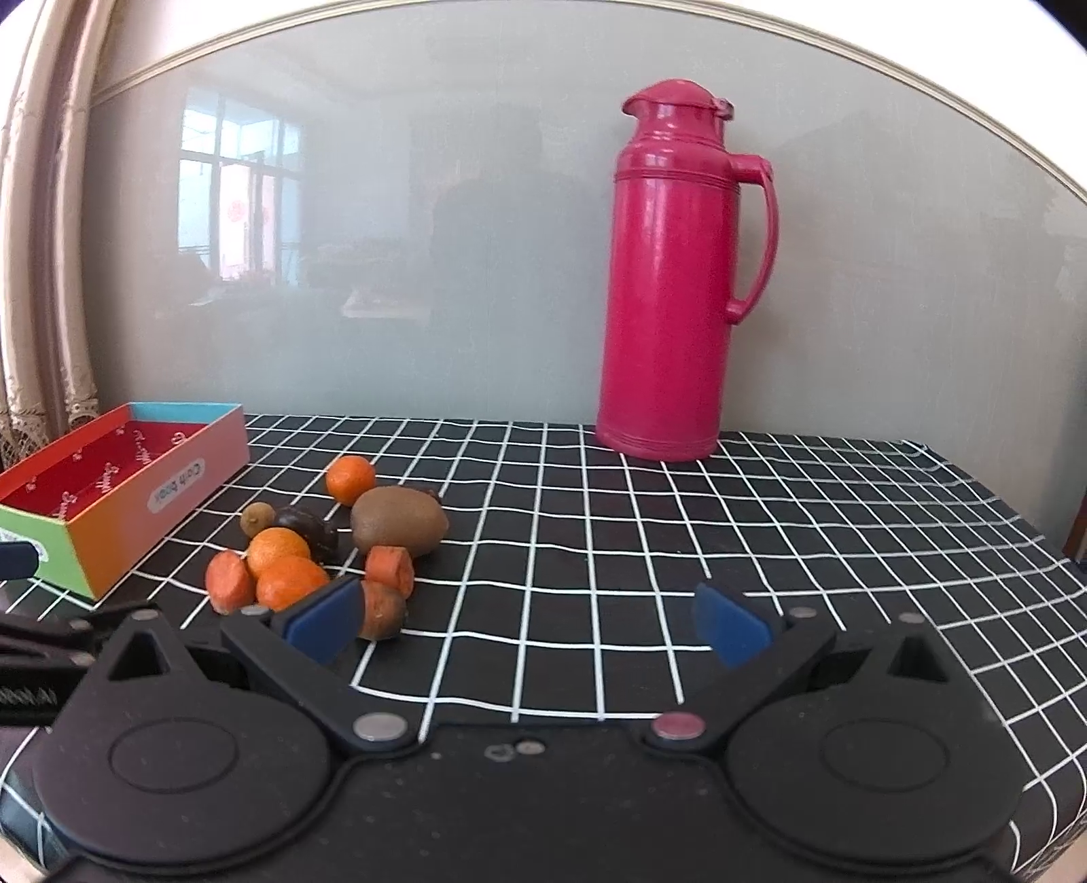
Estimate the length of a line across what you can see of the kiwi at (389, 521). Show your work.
True span ≈ 6.2 cm
Edges: (350, 520), (448, 523)
Apparent span = √((448 - 350)² + (523 - 520)²) = 98 px
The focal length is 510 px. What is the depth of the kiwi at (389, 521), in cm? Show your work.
Distance = focal length × true span / apparent span = 510 × 6.2 / 98 = 32.3 cm
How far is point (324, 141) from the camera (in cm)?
49.0
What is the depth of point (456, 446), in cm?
50.4
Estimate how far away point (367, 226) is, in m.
0.53
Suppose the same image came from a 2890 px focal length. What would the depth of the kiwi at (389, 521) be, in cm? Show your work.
Distance = focal length × true span / apparent span = 2890 × 6.2 / 98 = 182.8 cm
